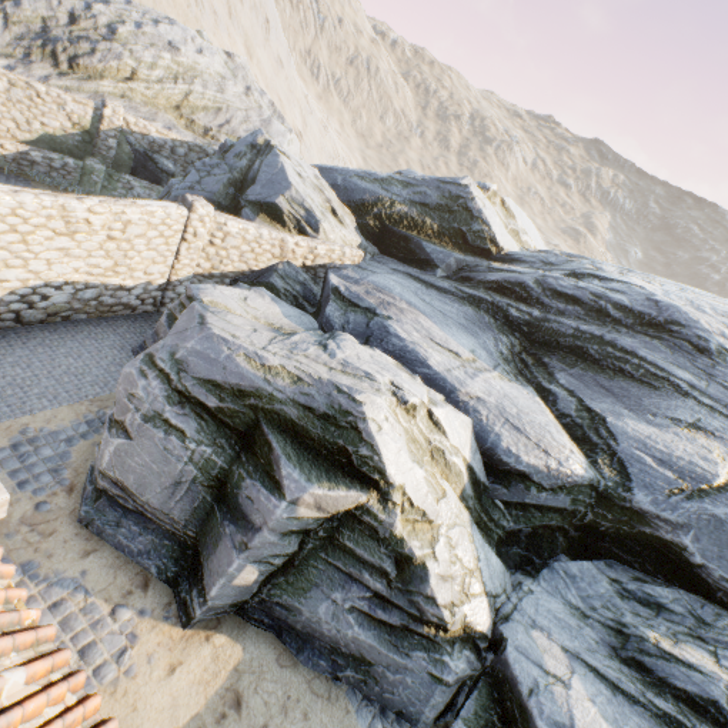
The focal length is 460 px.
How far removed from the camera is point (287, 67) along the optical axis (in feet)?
247

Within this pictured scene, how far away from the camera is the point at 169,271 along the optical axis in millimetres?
11752

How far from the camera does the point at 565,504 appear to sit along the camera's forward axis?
8.90 metres

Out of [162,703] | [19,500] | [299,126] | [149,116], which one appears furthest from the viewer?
[299,126]

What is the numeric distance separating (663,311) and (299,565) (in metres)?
12.1

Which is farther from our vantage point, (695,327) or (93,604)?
(695,327)

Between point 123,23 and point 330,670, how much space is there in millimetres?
28100

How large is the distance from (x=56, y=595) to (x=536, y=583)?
7547mm

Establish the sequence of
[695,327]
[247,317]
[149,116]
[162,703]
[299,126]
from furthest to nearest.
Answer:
[299,126], [149,116], [695,327], [247,317], [162,703]

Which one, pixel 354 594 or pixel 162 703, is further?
pixel 354 594

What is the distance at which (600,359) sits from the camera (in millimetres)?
12537

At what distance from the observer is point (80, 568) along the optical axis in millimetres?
6348

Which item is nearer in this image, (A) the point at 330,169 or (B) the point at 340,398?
(B) the point at 340,398

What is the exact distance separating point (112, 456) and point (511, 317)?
37.4 ft

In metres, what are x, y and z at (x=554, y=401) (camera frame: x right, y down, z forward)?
(4.49, 0.86, 11.13)

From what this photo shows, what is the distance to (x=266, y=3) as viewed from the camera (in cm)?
7133

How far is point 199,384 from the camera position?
675 cm

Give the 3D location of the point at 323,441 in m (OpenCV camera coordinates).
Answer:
(-0.61, 1.11, 6.72)

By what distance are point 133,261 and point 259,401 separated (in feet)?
21.1

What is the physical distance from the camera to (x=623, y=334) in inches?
507

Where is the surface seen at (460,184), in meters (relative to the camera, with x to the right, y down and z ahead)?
(3.86, -7.29, 18.28)

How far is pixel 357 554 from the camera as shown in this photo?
680cm

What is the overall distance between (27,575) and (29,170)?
1537 centimetres
